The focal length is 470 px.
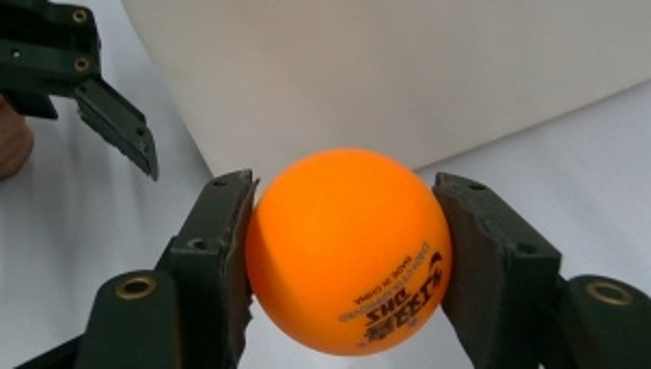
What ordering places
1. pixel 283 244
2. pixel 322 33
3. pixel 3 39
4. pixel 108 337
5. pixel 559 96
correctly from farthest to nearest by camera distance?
pixel 559 96 > pixel 3 39 > pixel 322 33 > pixel 283 244 > pixel 108 337

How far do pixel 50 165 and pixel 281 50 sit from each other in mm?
181

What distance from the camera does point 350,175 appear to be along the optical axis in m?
0.075

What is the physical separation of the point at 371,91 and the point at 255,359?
116mm

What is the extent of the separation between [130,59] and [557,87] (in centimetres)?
23.3

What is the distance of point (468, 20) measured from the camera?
0.474 feet

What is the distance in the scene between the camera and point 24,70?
0.164 meters

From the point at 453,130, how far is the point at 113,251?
165mm

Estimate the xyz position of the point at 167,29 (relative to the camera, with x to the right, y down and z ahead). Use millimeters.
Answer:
(-40, -39, 114)

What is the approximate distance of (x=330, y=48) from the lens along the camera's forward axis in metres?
0.132

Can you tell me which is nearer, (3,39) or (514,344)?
(514,344)

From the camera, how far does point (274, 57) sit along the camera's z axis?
0.422 ft

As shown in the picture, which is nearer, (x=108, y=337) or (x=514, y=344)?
(x=108, y=337)

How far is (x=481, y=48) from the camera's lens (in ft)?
0.523

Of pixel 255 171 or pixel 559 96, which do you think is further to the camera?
pixel 559 96

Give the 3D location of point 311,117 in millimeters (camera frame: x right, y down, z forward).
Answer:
(-5, -23, 158)

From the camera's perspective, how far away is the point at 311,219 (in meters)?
0.071

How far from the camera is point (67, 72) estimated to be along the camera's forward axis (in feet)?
0.544

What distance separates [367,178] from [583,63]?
16.3 cm

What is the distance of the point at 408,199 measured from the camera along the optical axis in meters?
0.074

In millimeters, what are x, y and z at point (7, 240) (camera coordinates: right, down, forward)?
(-158, 28, 222)

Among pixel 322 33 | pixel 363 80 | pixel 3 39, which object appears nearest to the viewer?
pixel 322 33

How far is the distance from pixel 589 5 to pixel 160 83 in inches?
8.43
